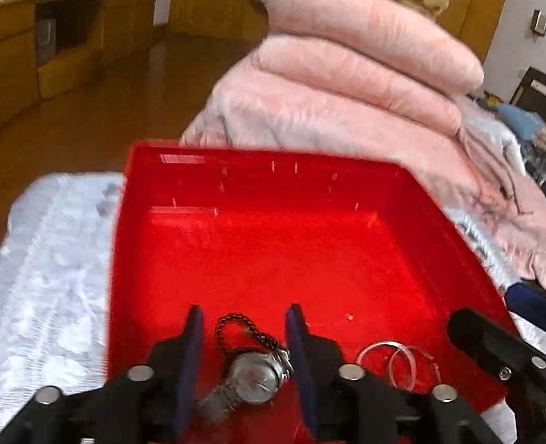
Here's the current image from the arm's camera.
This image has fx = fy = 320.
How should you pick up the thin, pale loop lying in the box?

Pinch it gently and lift slowly.

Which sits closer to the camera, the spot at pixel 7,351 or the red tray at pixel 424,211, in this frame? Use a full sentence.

Of the spot at pixel 7,351 and the red tray at pixel 424,211, the camera is closer to the spot at pixel 7,351.

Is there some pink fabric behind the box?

Yes, there is folded pink fabric behind the box.

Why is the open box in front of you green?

It isn't green; it's red.

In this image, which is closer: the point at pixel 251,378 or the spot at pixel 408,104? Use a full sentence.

The nearer to the camera, of the point at pixel 251,378 and the spot at pixel 408,104, is the point at pixel 251,378.

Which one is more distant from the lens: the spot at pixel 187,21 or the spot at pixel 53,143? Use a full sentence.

Given the spot at pixel 187,21 and the spot at pixel 53,143, the farther one from the lens is the spot at pixel 187,21.

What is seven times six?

Forty-two.

